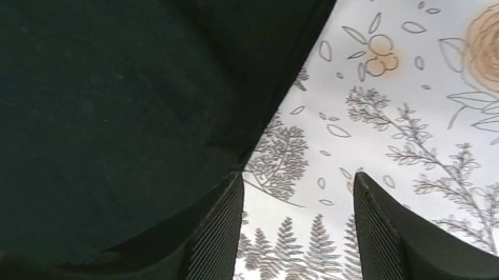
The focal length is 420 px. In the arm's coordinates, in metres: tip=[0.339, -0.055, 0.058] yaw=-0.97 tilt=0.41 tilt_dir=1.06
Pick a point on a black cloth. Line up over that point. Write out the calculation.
Black cloth: pixel (150, 6)
Going straight down, the gripper lands at: (318, 119)
Offset right in the image ≈ -0.073 m
Offset up in the image ≈ 0.050 m
Image right, in the arm's axes = (cos(yaw), sin(yaw)) = (cos(-0.97), sin(-0.97)) = (0.565, -0.825)
Image up, in the arm's axes = (-sin(yaw), cos(yaw)) = (0.825, 0.565)
Move = offset right × image right + offset up × image up = -0.073 × (0.565, -0.825) + 0.050 × (0.825, 0.565) = (0.000, 0.088) m
Goal = tip + move = (0.339, -0.055) + (0.000, 0.088) = (0.339, 0.033) m
Length of the move = √(0.000² + 0.088²) = 0.088 m
Lined up before the move (within 0.02 m)? 0.088 ≥ 0.02, so no
